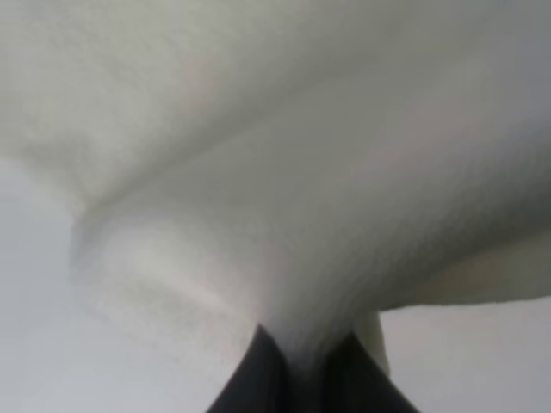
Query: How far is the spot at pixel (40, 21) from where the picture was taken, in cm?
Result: Roughly 21.9cm.
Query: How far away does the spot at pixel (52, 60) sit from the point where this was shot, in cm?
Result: 22.1cm, roughly.
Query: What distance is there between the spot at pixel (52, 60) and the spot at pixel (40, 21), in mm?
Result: Just about 16mm.
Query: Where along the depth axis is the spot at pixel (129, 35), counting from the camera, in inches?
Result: It's about 8.5in away.
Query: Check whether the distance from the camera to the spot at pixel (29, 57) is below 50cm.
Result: yes
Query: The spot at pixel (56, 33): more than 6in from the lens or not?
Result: yes
